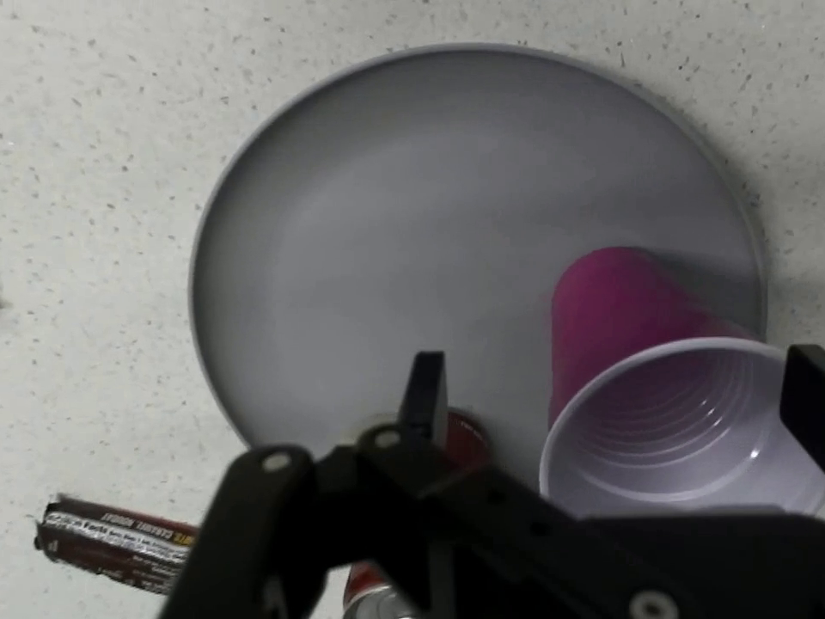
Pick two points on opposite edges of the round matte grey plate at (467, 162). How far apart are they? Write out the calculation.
Actual size ~ 25.8 cm
Opposite edges: (230, 420), (670, 117)
Size in the image = sqrt((670 - 230)**2 + (420 - 117)**2) = 534 px
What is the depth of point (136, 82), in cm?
25.9
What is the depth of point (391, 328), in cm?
30.8
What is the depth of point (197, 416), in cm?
33.3
